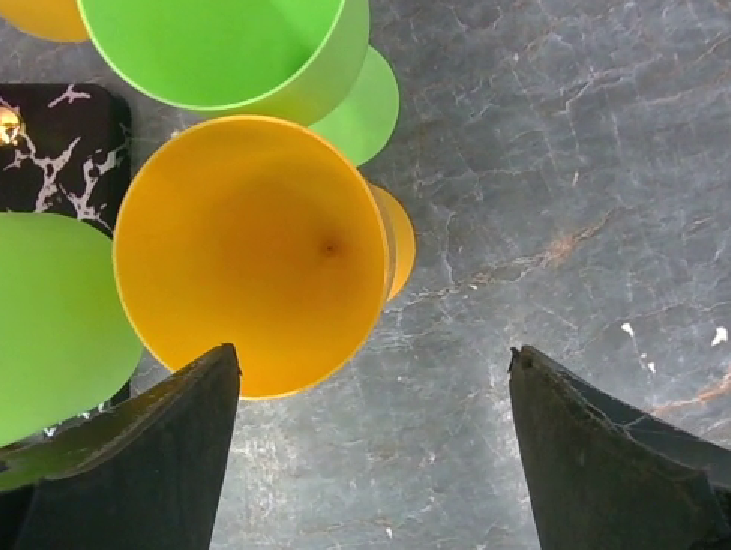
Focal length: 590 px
In camera coordinates, the spot at (458,36) has a depth of 32 centimetres.
In camera coordinates, the spot at (219,394) has a depth of 13 centimetres.
In camera coordinates, the spot at (677,439) has a depth of 9 centimetres.
In camera coordinates, the spot at (149,247) has a depth of 19 centimetres.
In camera coordinates, the spot at (246,370) has a depth of 19 centimetres.
In camera coordinates, the spot at (412,191) has a depth of 33 centimetres.
Between the spot at (620,505) and the spot at (458,36), the distance is 29 centimetres.
